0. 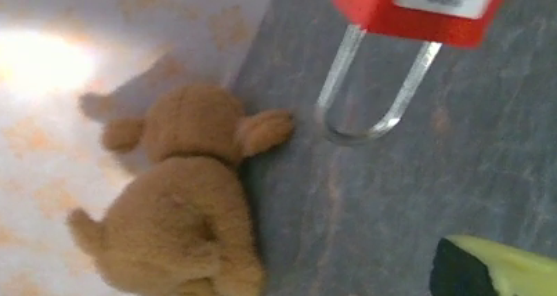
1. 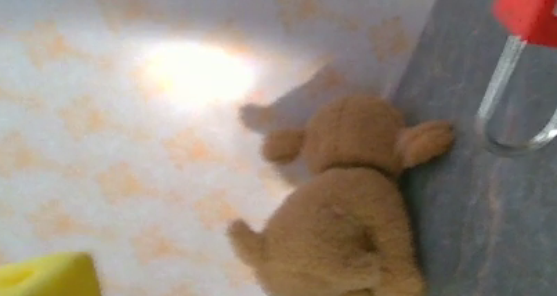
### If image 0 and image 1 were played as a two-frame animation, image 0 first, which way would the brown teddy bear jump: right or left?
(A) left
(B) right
(B)

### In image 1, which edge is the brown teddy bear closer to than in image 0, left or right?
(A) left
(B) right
(B)

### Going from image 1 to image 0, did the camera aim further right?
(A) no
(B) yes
(B)

